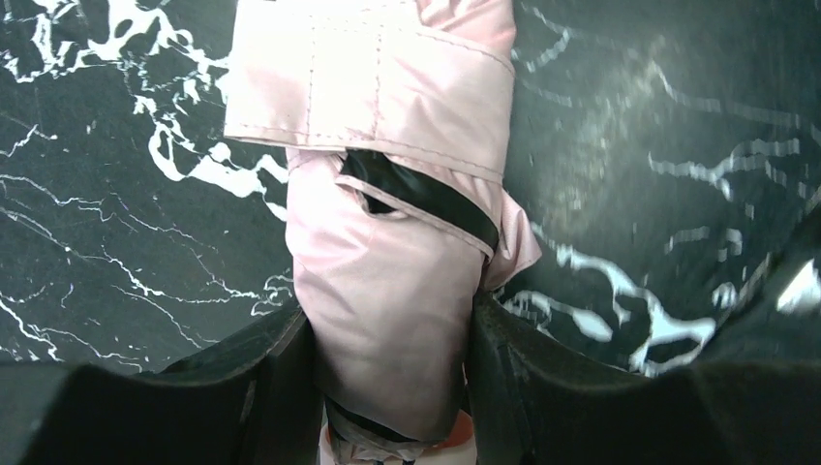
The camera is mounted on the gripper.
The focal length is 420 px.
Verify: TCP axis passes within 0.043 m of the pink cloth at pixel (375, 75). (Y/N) N
